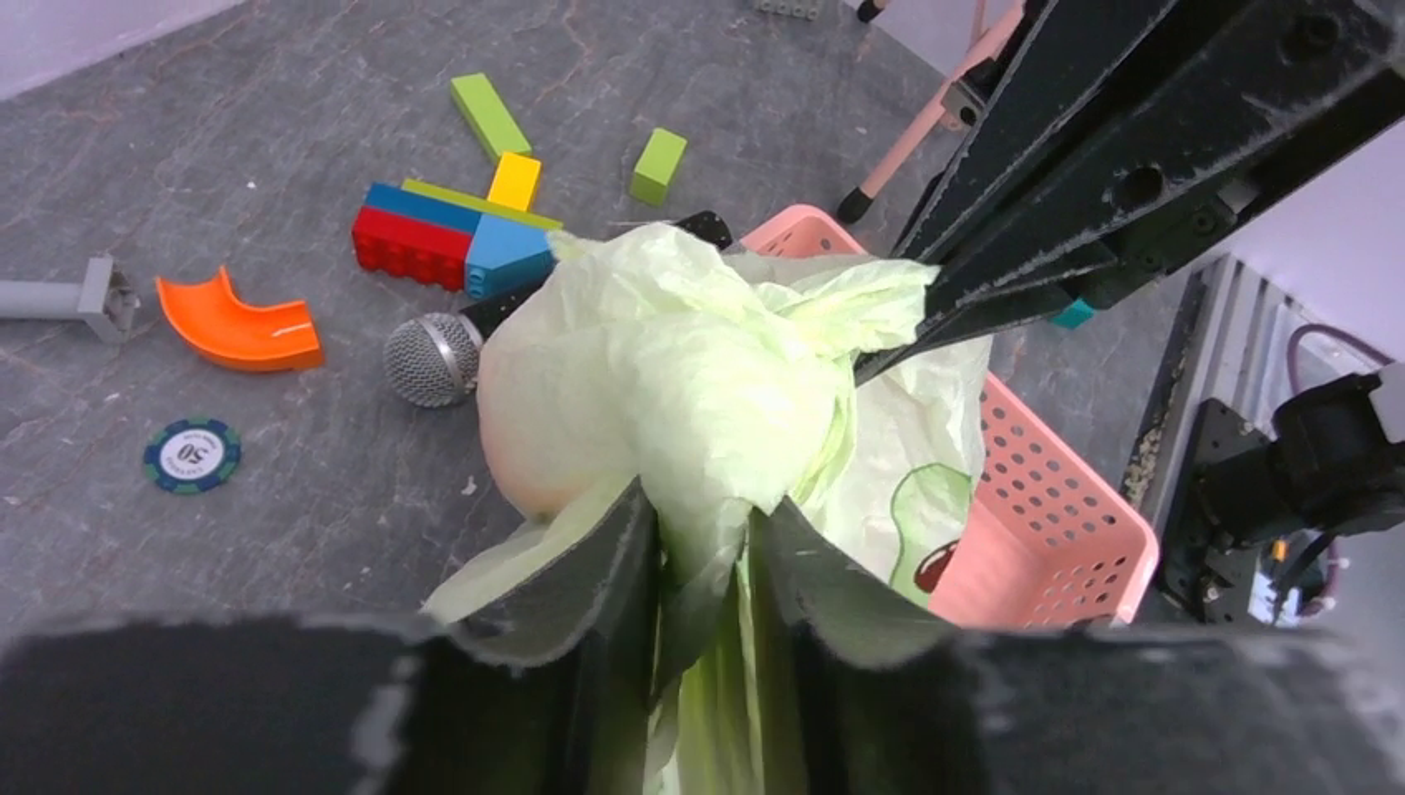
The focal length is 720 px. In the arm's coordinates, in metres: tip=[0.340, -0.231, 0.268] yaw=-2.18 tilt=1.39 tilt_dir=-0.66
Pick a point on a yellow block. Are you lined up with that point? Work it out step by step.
Yellow block: at (519, 169)
Spot straight below the gripper: (704, 488)
Offset right in the image ≈ -0.070 m
Offset up in the image ≈ 0.299 m
Image right, in the arm's axes = (cos(yaw), sin(yaw)) = (cos(-2.18), sin(-2.18)) = (-0.572, -0.820)
Image up, in the arm's axes = (-sin(yaw), cos(yaw)) = (0.820, -0.572)
Move = offset right * image right + offset up * image up = -0.070 * (-0.572, -0.820) + 0.299 * (0.820, -0.572) = (0.285, -0.114) m
New position = tip + move = (0.340, -0.231) + (0.285, -0.114) = (0.625, -0.345) m
Distance to move = sqrt(0.285^2 + (-0.114)^2) = 0.307 m
Lined up (within 0.02 m)? 0.307 >= 0.02, so no
